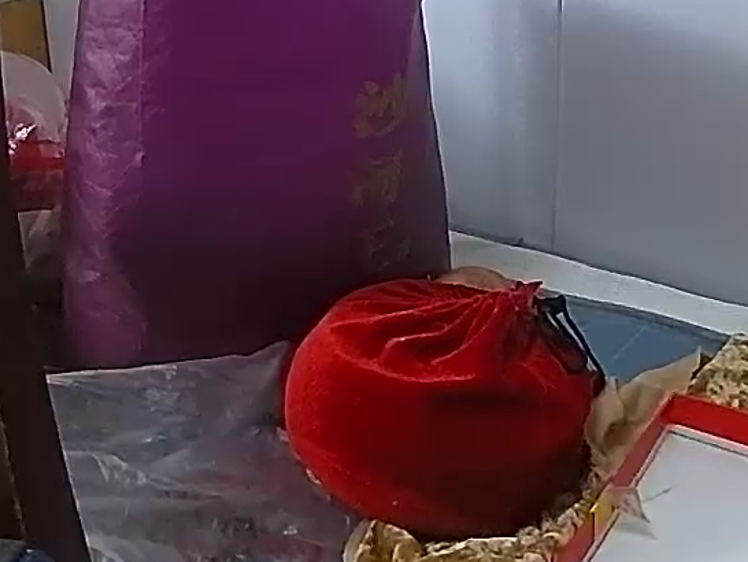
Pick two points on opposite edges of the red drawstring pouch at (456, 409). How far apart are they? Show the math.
True span ≈ 16.7 cm
Opposite edges: (285, 403), (587, 415)
Span in the image = sqrt((587 - 285)^2 + (415 - 403)^2) = 302 px
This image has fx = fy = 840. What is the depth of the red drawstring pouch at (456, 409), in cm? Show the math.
Distance from the camera = focal length * true span / span in the image = 840 * 16.7 / 302 = 46.5 cm
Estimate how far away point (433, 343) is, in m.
0.454
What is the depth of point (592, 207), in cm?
71.9
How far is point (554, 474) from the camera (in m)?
0.441
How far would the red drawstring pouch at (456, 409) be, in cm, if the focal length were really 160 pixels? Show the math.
Distance from the camera = focal length * true span / span in the image = 160 * 16.7 / 302 = 8.8 cm
